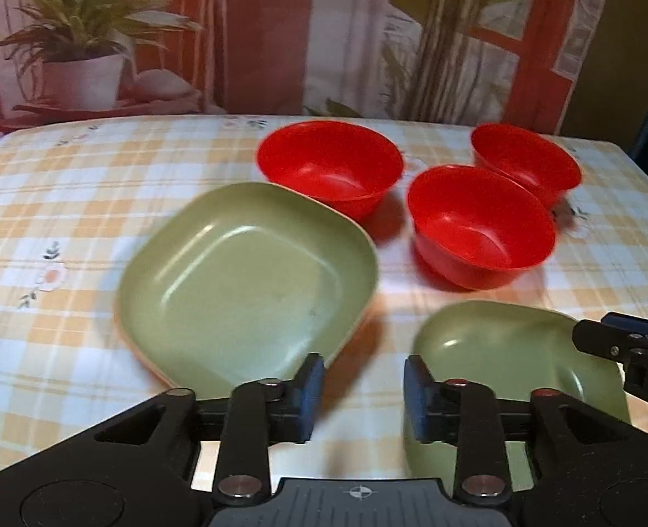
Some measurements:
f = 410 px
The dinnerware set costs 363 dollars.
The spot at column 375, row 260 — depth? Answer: 25.1 cm
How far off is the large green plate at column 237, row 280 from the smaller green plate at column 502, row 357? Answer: 18.5 cm
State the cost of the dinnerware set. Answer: 363 dollars
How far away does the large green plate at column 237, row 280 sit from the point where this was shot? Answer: 28.1 cm
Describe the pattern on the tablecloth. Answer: checked with small flowers
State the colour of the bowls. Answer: The bowls are red.
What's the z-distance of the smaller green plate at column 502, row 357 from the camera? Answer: 24.3 cm
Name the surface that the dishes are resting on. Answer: a table covered with a cloth
